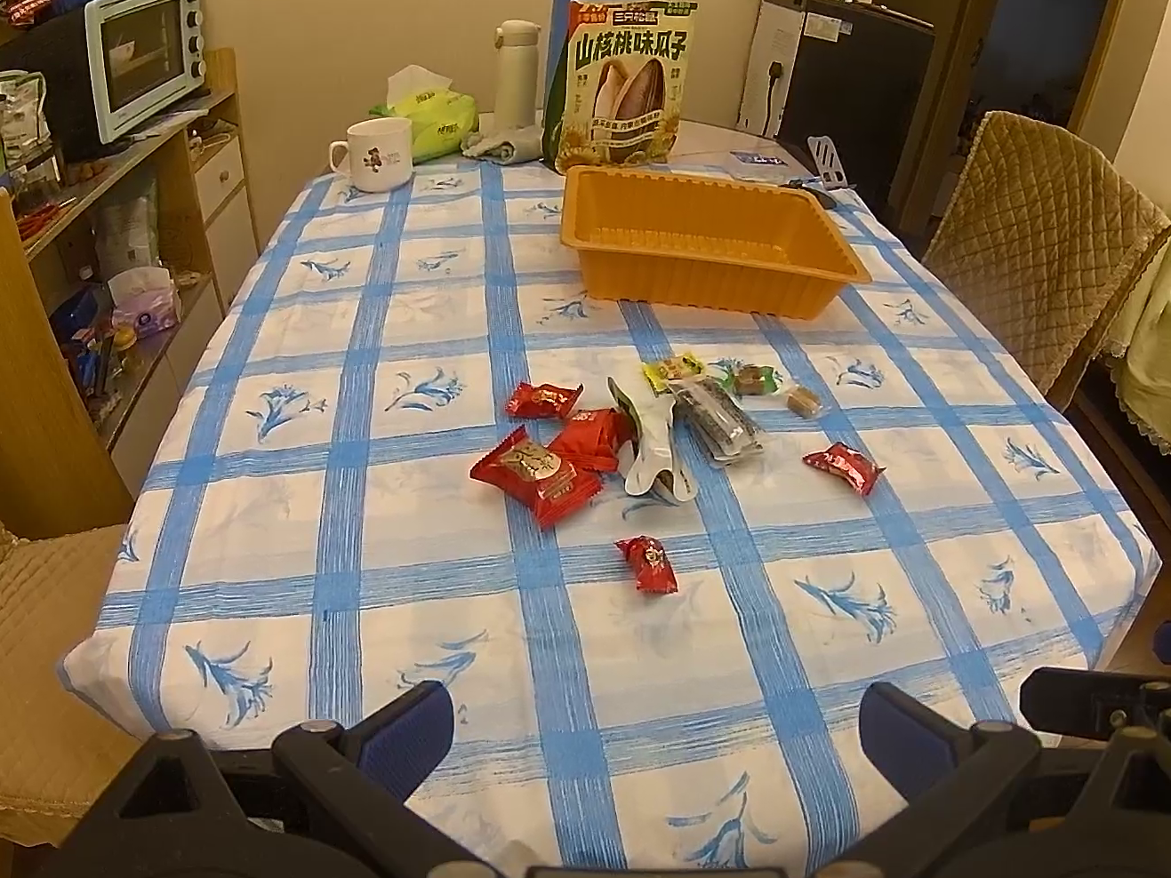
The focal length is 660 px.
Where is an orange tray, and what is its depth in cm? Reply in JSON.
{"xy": [646, 259], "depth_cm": 52.5}
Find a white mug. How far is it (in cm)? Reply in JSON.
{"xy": [380, 143], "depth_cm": 65.4}
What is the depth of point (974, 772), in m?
0.077
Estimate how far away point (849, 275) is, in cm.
54.1
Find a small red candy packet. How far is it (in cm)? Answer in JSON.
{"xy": [542, 481], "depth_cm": 37.7}
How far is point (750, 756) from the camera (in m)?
0.314
